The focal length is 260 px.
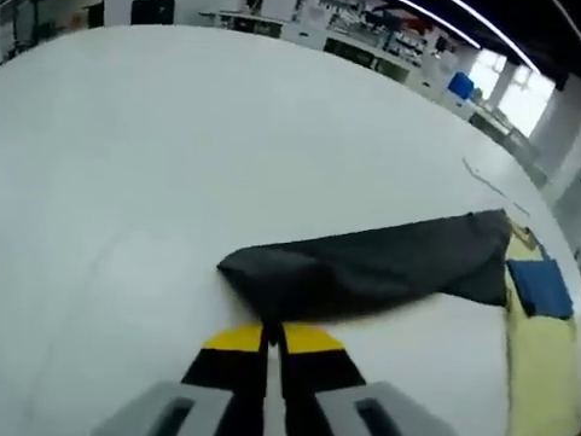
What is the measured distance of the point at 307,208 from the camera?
213 millimetres

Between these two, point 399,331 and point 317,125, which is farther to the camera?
point 317,125

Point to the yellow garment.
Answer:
(542,368)

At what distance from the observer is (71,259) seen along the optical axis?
0.121 m

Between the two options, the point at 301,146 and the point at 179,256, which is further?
the point at 301,146

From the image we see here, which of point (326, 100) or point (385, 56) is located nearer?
point (326, 100)

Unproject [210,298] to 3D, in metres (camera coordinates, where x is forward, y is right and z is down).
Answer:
(0.140, -0.046, 0.048)

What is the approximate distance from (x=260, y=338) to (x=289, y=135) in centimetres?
24.2

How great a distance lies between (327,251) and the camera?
0.605 feet

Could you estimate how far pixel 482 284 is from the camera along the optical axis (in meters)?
0.213

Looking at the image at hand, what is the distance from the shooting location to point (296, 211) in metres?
0.207

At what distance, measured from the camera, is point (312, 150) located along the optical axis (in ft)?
0.913

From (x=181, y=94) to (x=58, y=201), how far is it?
8.99 inches

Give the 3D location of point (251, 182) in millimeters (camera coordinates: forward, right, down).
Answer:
(216, -33, -30)

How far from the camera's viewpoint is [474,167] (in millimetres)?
459

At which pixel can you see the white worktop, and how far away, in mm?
[114,174], 178 mm

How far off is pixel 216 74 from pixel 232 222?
0.339 m

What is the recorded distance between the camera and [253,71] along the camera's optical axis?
0.433 metres

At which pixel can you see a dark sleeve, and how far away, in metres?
[379,266], 0.184 metres

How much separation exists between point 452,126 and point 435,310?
73.5 centimetres
